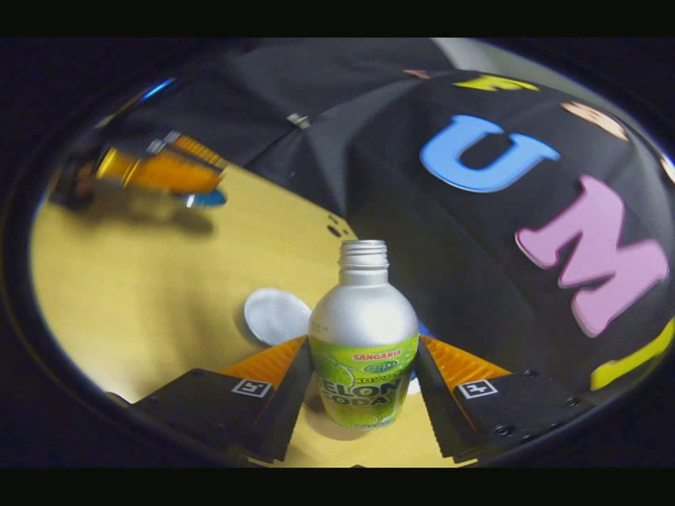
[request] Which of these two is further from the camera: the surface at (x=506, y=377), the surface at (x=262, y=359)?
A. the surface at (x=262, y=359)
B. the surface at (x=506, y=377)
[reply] A. the surface at (x=262, y=359)
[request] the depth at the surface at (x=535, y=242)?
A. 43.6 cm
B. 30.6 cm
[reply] B. 30.6 cm
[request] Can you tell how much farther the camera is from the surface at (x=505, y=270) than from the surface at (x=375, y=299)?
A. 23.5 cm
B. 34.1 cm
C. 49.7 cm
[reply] A. 23.5 cm
